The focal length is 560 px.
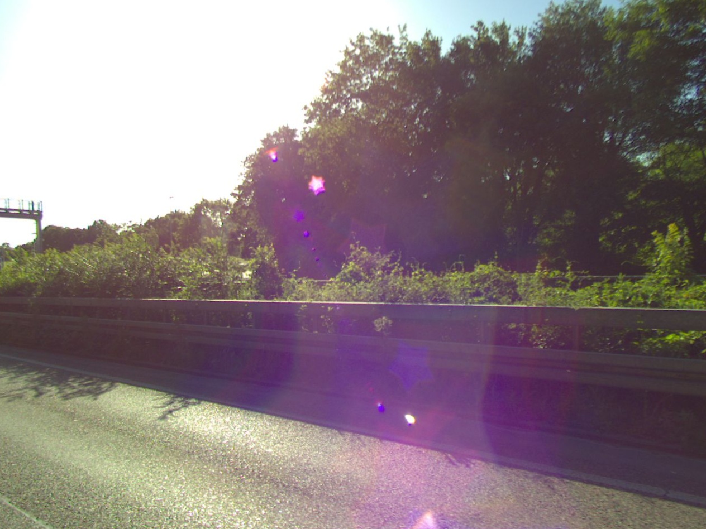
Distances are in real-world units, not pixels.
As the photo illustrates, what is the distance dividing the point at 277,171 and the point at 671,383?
48.2 m

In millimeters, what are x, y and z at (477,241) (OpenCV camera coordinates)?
(6797, -1188, 31094)

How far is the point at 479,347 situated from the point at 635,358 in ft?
5.45

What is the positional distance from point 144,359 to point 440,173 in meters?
26.1

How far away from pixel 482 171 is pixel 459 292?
756 inches

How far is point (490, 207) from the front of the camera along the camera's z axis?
30208mm

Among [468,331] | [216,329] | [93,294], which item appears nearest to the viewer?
[468,331]

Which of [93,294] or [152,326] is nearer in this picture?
[152,326]

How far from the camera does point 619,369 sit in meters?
5.31

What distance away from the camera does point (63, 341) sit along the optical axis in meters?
12.0

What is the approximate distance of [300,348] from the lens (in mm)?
7826

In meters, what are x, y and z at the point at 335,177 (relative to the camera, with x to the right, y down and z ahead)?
(-1.09, -5.12, 33.96)

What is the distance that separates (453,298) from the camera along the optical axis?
774 centimetres

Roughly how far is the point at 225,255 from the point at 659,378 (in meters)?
9.26

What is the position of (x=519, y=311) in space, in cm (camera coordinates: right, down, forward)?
(178, 49, 606)

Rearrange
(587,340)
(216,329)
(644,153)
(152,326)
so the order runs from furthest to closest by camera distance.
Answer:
(644,153) → (152,326) → (216,329) → (587,340)

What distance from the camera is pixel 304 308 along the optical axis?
806cm

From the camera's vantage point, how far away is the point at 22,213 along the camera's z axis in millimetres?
53793

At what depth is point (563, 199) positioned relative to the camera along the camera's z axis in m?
24.6

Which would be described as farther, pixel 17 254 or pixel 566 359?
pixel 17 254

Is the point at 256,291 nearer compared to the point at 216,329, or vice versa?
the point at 216,329

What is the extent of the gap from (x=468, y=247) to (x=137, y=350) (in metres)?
24.3

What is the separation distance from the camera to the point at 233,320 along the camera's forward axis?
10.0 meters
